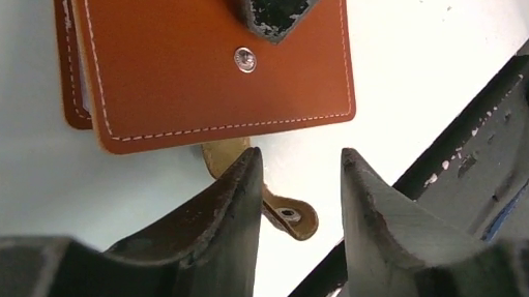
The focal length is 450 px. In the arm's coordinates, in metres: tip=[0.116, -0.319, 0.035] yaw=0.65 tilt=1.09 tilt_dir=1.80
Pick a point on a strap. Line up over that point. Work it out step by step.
Strap: at (287, 214)
Going straight down, the gripper lands at: (255, 154)
Gap right in the image ~ -0.005 m, ignoring height (the point only appears right of the landing spot because of the viewpoint)
Gap up in the image ~ -0.019 m
Image right, in the arm's axes = (cos(yaw), sin(yaw)) = (cos(0.65), sin(0.65)) = (0.796, 0.605)
Image up, in the arm's axes = (-sin(yaw), cos(yaw)) = (-0.605, 0.796)
Move = gap right * image right + gap up * image up = -0.005 * (0.796, 0.605) + (-0.019) * (-0.605, 0.796) = (0.008, -0.018) m
Target = tip + move = (0.116, -0.319) + (0.008, -0.018) = (0.124, -0.337) m
Length of the move = sqrt(0.008**2 + (-0.018)**2) = 0.01970 m
Already lined up (within 0.02 m)? 0.01970 < 0.02, so yes
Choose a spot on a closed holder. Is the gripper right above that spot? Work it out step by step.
Closed holder: at (175, 10)
Going straight down, the gripper lands at: (255, 154)
Gap right in the image ~ -0.042 m
Gap up in the image ~ 0.044 m
Image right, in the arm's axes = (cos(yaw), sin(yaw)) = (cos(0.65), sin(0.65)) = (0.796, 0.605)
Image up, in the arm's axes = (-sin(yaw), cos(yaw)) = (-0.605, 0.796)
Move = gap right * image right + gap up * image up = -0.042 * (0.796, 0.605) + 0.044 * (-0.605, 0.796) = (-0.060, 0.010) m
Target = tip + move = (0.116, -0.319) + (-0.060, 0.010) = (0.056, -0.309) m
Length of the move = sqrt((-0.060)**2 + 0.010**2) = 0.061 m
Lined up (within 0.02 m)? 0.061 >= 0.02, so no
